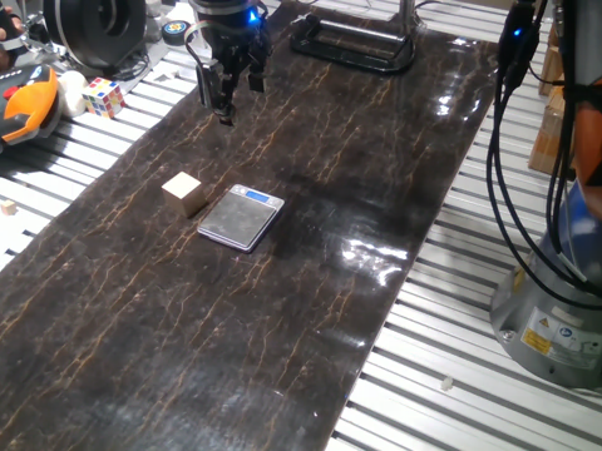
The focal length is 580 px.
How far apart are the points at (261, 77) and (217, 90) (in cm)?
11.7
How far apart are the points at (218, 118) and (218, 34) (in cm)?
12.3
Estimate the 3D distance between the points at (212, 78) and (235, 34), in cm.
6.1
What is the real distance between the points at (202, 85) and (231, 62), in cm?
5.1
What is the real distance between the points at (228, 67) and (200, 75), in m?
0.04
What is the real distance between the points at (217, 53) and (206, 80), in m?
0.04
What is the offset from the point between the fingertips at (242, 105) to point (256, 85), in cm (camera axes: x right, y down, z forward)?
1.8, -3.4, 2.0
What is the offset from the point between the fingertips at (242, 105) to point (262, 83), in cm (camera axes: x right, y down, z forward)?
2.8, -3.6, 1.0
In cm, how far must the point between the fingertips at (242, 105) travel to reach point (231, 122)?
4.7
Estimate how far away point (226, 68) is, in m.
0.76
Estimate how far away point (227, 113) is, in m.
0.80
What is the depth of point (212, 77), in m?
0.73
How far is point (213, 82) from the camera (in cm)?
73.8
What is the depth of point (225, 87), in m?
0.77
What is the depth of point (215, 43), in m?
0.73
